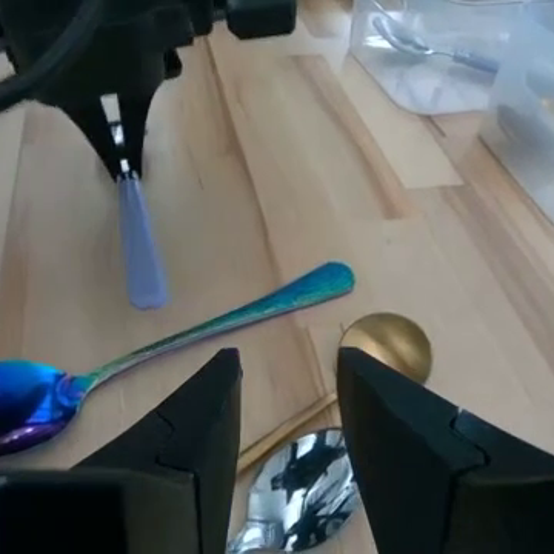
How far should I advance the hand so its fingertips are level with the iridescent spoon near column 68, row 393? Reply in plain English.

The fingertips would draw even with the iridescent spoon near column 68, row 393 after a forward move of 0.074 metres.

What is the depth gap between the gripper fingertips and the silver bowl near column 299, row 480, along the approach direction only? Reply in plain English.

Along where the gripper points, the separation between its tips and the silver bowl near column 299, row 480 is 0.048 metres.

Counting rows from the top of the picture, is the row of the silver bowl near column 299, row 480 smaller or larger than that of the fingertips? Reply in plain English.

The row number is larger for the silver bowl near column 299, row 480.

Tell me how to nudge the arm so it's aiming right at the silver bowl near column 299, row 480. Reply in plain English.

For the TCP to aim directly at the silver bowl near column 299, row 480, the required in-plane correction is 0.007 metres to the right and 0.077 metres down.

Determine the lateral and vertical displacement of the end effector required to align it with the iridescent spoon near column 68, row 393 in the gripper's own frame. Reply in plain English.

In its own frame, the gripper should go toward the iridescent spoon near column 68, row 393 by 0.083 metres to the left and 0.056 metres down.

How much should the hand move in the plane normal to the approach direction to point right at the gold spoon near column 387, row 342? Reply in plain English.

The sideways and vertical offset from the gripper's axis to the gold spoon near column 387, row 342 is 0.048 metres to the right and 0.045 metres down.

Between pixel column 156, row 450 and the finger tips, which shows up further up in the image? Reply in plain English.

The finger tips are further up in the image.

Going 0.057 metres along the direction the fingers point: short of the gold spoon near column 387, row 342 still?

Yes.

